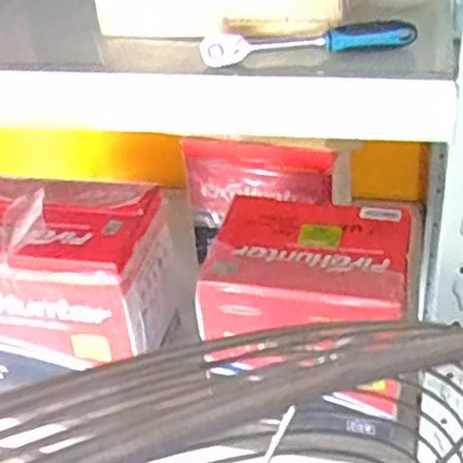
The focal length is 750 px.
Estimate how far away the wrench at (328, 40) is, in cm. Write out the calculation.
Edges: (199, 53), (418, 33)
Real size across the view ≈ 19.6 cm
Size in the image = sqrt((418 - 199)^2 + (53 - 33)^2) = 220 px
Distance from the camera = focal length * real size / size in the image = 750 * 19.6 / 220 = 66.8 cm
